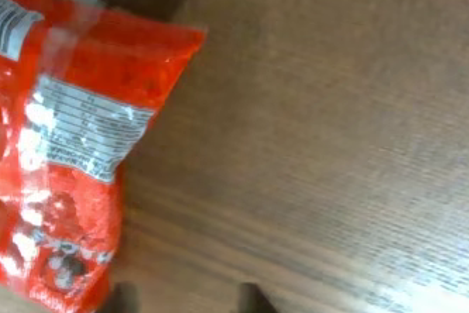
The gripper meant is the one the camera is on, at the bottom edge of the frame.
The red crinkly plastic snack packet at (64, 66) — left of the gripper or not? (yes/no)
Yes.
